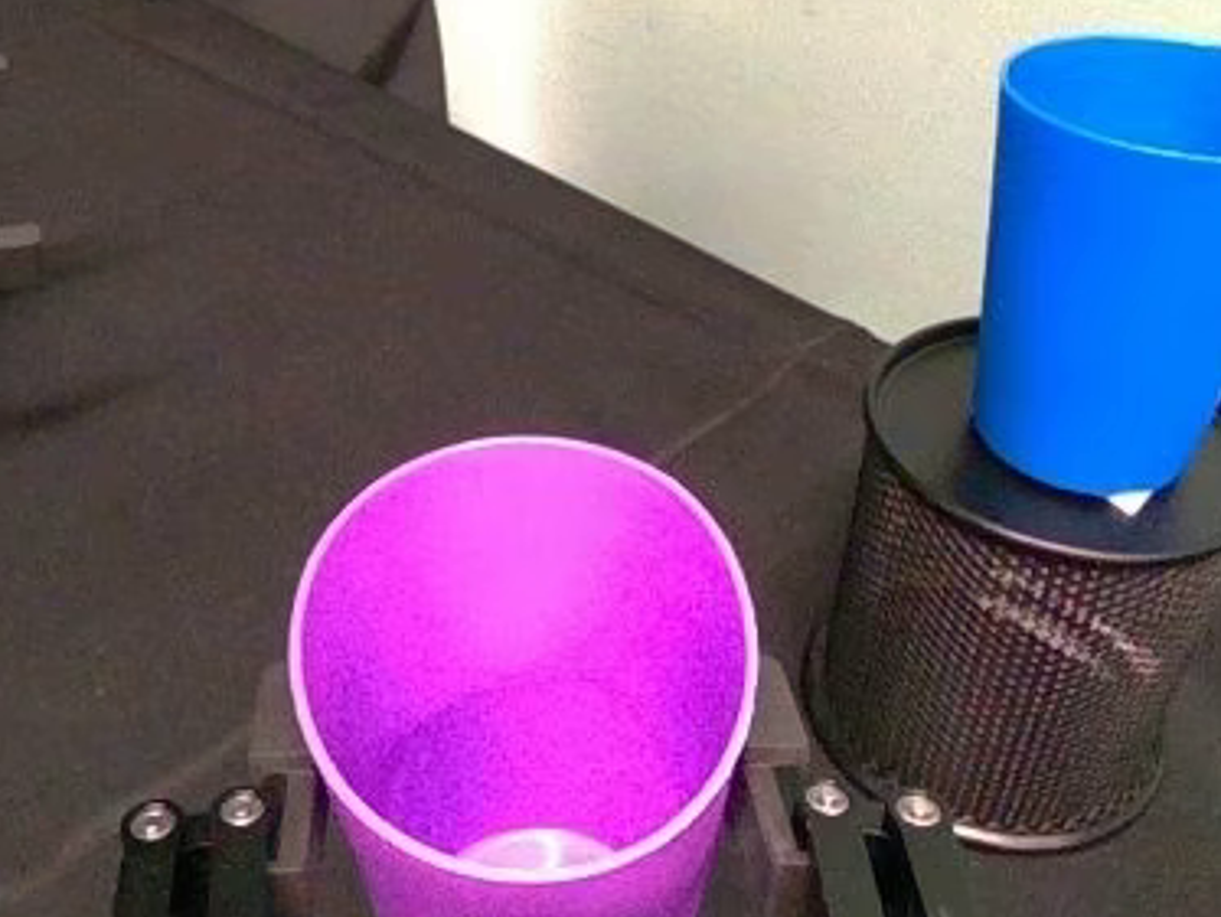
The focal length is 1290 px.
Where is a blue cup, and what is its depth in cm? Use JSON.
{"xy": [1167, 171], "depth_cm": 22.1}
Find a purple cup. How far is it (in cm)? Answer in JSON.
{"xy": [520, 654], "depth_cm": 17.7}
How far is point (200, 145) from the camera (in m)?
0.638
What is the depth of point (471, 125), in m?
1.129
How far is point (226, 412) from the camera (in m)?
0.458
